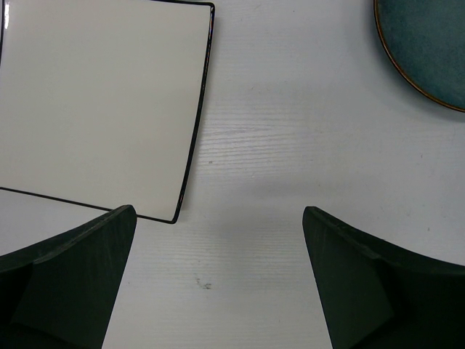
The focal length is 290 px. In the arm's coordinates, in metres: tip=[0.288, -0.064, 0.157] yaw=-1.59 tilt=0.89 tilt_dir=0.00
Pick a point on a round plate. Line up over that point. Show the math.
Round plate: pixel (422, 32)
Spot straight below the gripper: (228, 197)
Error right in the picture ~ 0.188 m
Error up in the picture ~ 0.159 m
Picture right, in the arm's axes = (cos(yaw), sin(yaw)) = (cos(-1.59), sin(-1.59)) = (-0.019, -1.000)
Picture up, in the arm's axes = (-sin(yaw), cos(yaw)) = (1.000, -0.019)
Move = error right * picture right + error up * picture up = 0.188 * (-0.019, -1.000) + 0.159 * (1.000, -0.019) = (0.155, -0.191) m
Target = tip + move = (0.288, -0.064) + (0.155, -0.191) = (0.443, -0.255) m
Length of the move = sqrt(0.155**2 + (-0.191)**2) = 0.246 m
Lined up before the move (within 0.02 m)? 0.246 >= 0.02, so no
